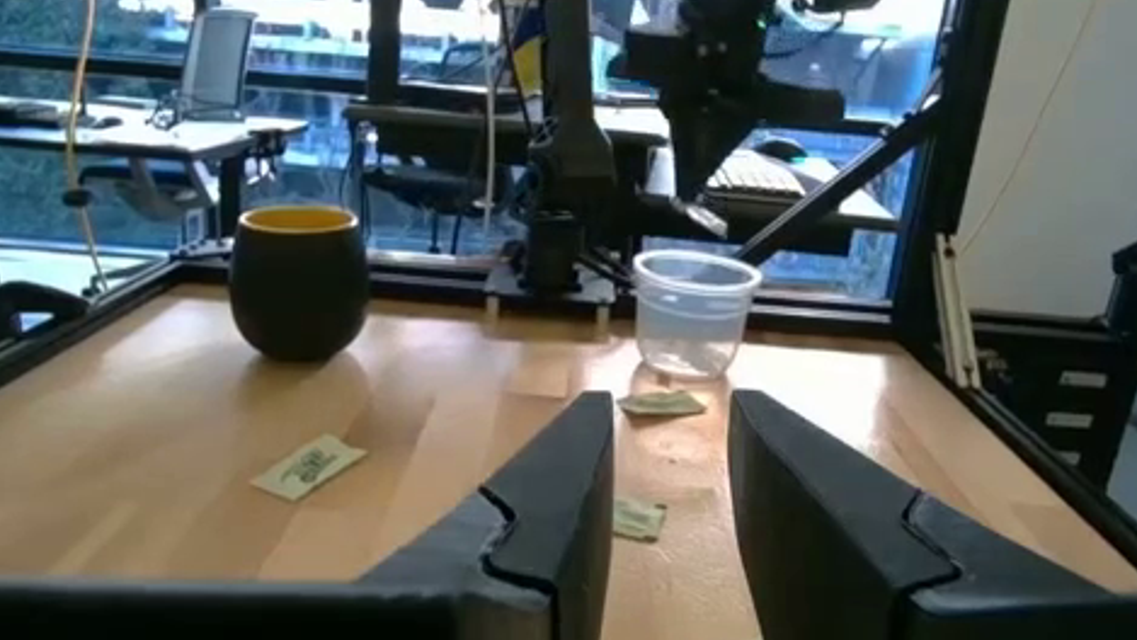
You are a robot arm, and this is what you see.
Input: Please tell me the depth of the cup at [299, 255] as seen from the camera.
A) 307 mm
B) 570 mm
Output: B) 570 mm
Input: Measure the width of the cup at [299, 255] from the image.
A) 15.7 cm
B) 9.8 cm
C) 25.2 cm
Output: B) 9.8 cm
